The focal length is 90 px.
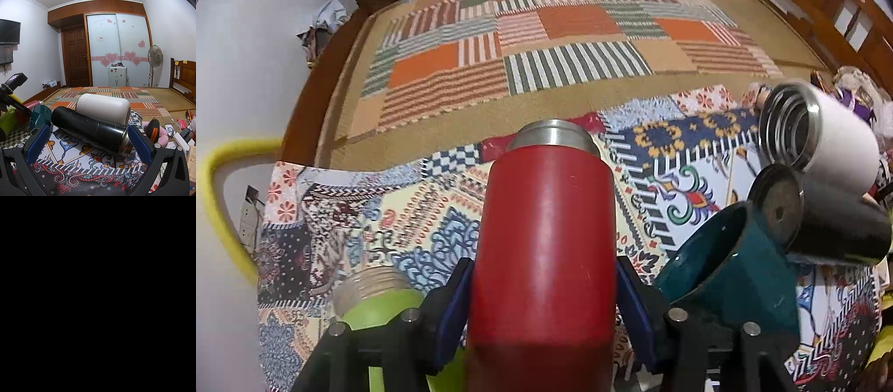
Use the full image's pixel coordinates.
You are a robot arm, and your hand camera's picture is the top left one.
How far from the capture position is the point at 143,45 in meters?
1.76

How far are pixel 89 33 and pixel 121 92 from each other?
1.65 meters

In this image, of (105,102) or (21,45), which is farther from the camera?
(21,45)

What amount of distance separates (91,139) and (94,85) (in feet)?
6.99

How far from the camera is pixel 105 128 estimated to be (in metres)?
0.16

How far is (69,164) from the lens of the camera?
13.7 centimetres

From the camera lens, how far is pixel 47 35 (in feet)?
5.79

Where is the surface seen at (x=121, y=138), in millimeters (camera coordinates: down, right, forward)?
(64, 39, 136)

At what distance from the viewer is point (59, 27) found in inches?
82.35

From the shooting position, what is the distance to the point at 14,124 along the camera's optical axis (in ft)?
0.74

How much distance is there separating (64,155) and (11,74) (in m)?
1.54

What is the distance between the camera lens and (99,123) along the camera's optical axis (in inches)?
6.56

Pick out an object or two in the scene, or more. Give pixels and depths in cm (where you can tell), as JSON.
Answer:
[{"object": "striped bed", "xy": [114, 94]}, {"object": "teal mug", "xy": [40, 117], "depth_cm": 19.7}, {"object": "red cup", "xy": [32, 105]}, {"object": "black flask", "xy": [89, 129], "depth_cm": 16.4}, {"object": "wooden door", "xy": [76, 57], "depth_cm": 258.3}, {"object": "fan", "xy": [155, 57], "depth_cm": 137.2}]

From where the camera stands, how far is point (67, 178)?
0.353 feet

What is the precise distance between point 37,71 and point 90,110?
1.94m

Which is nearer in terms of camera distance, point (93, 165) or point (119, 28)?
point (93, 165)

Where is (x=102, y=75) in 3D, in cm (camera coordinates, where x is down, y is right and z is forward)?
(-53.4, 12.0, 214.8)

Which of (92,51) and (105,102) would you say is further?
(92,51)
